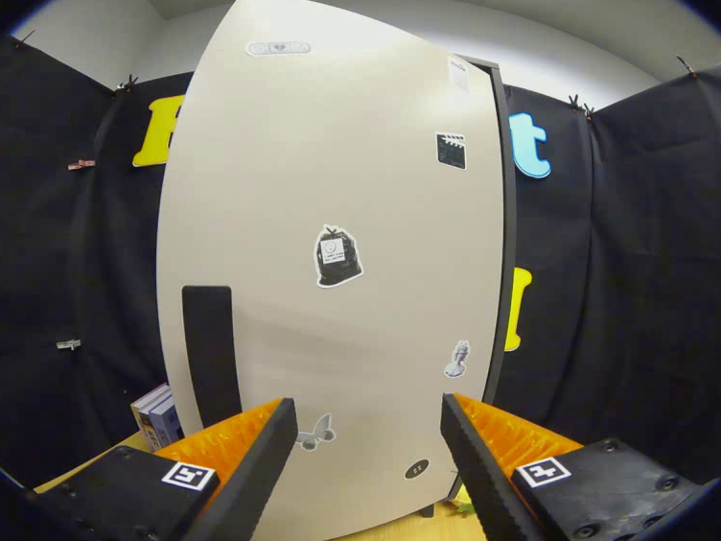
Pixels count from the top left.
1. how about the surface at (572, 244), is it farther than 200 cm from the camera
no
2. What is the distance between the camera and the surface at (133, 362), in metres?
0.706 m
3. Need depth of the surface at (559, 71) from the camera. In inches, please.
34.4 in
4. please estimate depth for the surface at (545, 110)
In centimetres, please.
87.0 cm
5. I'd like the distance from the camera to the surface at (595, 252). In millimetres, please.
882 mm
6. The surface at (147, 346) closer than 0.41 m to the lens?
no
